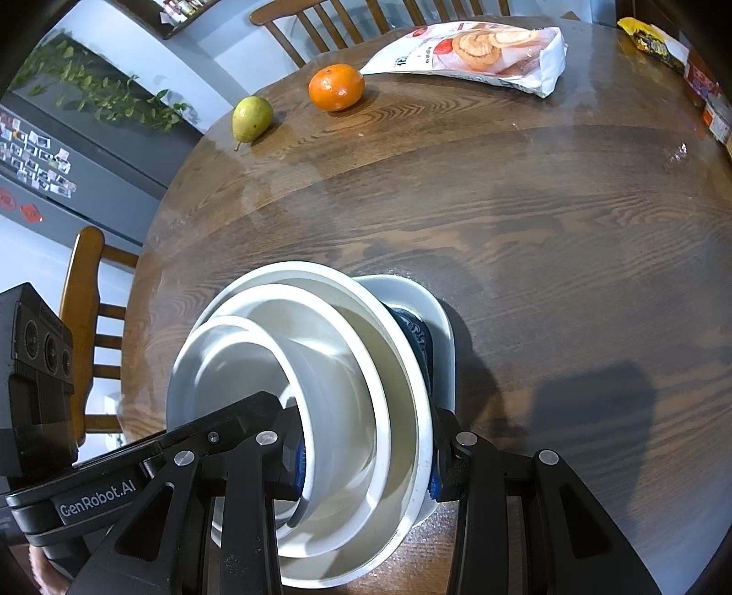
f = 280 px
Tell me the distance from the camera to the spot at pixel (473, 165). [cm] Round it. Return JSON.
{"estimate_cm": 18}
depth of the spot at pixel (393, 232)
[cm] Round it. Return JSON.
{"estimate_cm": 19}
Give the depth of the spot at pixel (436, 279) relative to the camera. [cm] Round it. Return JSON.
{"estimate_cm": 17}
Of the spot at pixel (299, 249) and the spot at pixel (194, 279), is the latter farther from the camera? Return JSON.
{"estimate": true}
